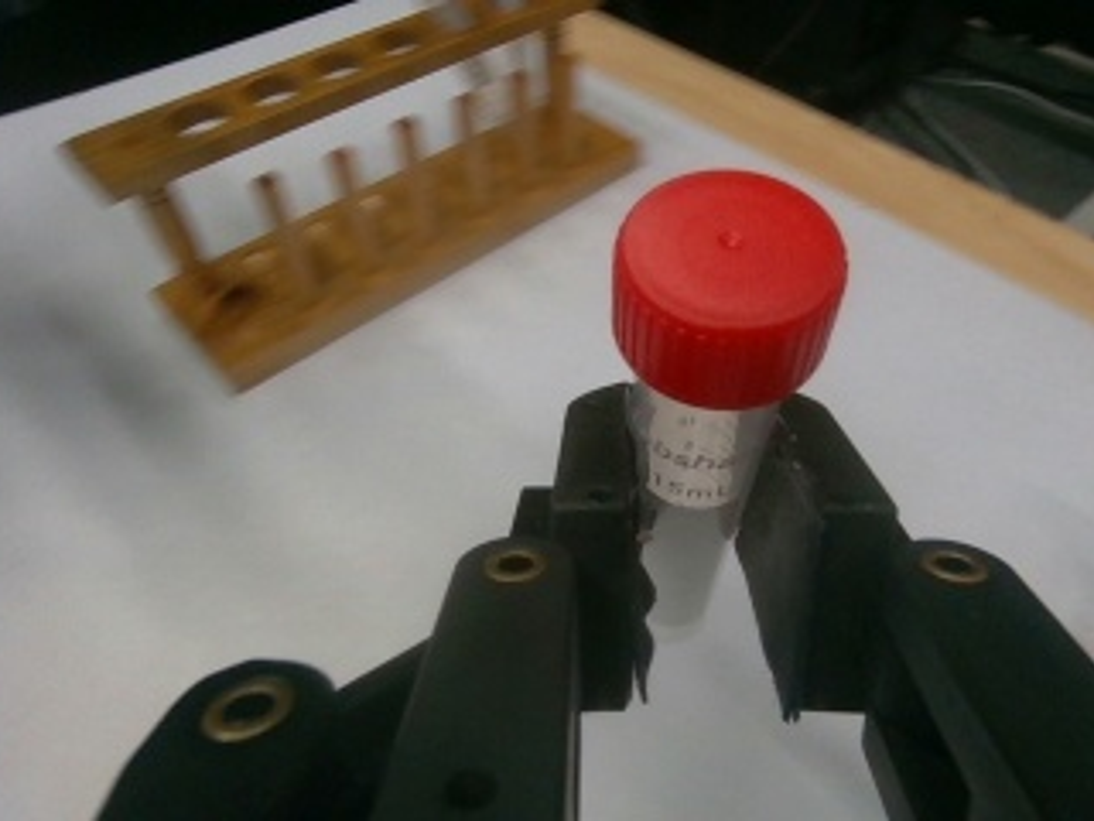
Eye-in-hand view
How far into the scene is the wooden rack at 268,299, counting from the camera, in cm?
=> about 31.4 cm
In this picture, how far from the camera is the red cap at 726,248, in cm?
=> about 6.7 cm
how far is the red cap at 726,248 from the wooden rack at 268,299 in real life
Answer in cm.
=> about 29.6 cm
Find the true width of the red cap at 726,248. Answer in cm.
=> about 1.9 cm
